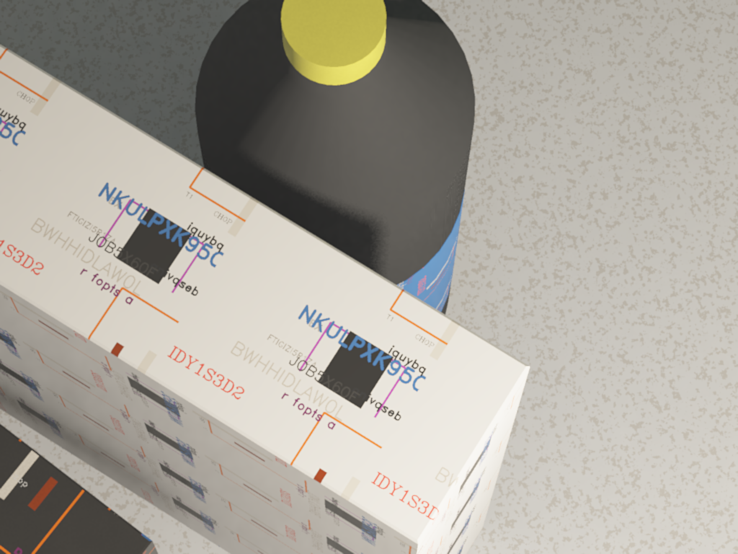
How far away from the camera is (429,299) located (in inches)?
38.37

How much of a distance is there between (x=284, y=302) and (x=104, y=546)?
0.229 meters

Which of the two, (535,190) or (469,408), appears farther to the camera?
(535,190)

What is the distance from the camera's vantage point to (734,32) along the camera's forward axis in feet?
3.609

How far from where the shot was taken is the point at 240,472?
32.80 inches

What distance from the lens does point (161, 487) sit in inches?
38.79

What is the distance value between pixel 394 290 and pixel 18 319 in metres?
0.121

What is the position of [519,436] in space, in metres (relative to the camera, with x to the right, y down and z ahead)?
(0.059, 0.062, 1.058)

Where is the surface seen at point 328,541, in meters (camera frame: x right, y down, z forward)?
(-0.013, 0.084, 0.857)

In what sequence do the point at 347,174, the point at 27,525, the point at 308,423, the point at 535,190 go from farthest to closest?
the point at 535,190, the point at 27,525, the point at 347,174, the point at 308,423

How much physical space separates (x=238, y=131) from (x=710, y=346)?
30.8cm

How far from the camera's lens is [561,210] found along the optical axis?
108.1 cm

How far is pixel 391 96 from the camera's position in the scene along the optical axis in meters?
0.802

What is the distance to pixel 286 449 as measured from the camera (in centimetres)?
76.4

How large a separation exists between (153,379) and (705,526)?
34.6 cm

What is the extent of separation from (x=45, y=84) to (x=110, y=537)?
236 mm

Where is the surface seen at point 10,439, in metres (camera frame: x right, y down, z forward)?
(-0.130, 0.059, 0.982)

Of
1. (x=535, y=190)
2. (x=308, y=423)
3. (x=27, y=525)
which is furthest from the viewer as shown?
(x=535, y=190)

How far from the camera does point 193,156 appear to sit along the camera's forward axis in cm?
108.5

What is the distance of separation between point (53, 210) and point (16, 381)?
184 millimetres

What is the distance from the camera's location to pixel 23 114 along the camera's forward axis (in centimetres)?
78.8
